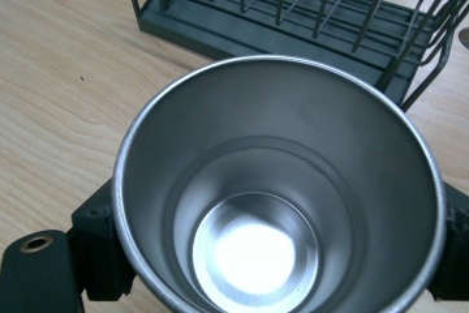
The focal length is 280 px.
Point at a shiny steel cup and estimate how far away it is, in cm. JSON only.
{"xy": [279, 197], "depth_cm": 11.6}
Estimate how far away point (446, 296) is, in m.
0.066
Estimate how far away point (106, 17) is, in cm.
26.6
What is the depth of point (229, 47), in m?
0.228
